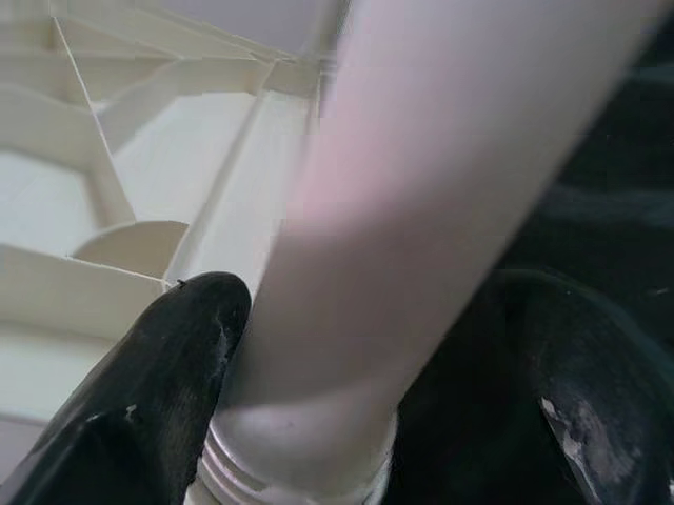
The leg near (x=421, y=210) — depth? 6.5 cm.
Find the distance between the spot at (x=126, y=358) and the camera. Around 6.4 cm.
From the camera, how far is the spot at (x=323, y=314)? I'd say 7.4 cm.
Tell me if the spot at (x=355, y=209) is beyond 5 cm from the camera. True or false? true
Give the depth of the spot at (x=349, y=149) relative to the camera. About 6.5 cm.
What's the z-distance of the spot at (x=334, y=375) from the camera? About 7.8 cm.
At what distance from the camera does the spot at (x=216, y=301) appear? Maybe 7.9 cm.
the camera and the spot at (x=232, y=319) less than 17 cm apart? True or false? true
